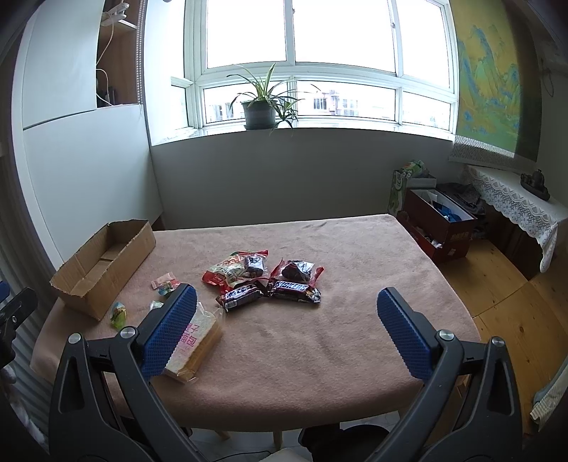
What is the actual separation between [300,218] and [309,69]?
1128 millimetres

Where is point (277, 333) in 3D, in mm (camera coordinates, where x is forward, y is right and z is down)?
(271, -11, 148)

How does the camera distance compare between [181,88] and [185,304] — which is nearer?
[185,304]

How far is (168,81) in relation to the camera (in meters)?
0.881

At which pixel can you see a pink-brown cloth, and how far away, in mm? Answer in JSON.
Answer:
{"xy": [319, 337], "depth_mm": 261}

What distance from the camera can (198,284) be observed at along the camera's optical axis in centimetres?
36.0

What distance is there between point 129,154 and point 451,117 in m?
2.503

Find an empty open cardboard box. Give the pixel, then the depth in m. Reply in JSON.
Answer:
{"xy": [103, 264], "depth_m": 0.390}

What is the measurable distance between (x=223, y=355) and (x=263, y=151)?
2.575 ft

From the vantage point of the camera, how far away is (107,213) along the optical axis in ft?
1.767

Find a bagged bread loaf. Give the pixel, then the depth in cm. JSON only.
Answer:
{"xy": [195, 341], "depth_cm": 21.8}

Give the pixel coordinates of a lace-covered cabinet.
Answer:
[514,202]

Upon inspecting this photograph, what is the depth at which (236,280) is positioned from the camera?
1.192 ft

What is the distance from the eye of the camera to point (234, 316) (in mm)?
298

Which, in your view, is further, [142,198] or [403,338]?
[142,198]

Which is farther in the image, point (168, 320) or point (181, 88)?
point (181, 88)

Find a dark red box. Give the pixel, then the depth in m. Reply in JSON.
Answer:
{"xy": [440, 227], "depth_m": 0.662}

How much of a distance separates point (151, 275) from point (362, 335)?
15.46 inches

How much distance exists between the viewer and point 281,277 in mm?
352

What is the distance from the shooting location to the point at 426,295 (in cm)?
29.3

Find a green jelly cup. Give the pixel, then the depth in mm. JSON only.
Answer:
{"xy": [119, 314], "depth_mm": 258}

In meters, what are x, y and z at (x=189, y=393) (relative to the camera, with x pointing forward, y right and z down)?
(0.184, -0.113, 0.202)

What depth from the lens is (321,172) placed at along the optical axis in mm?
930
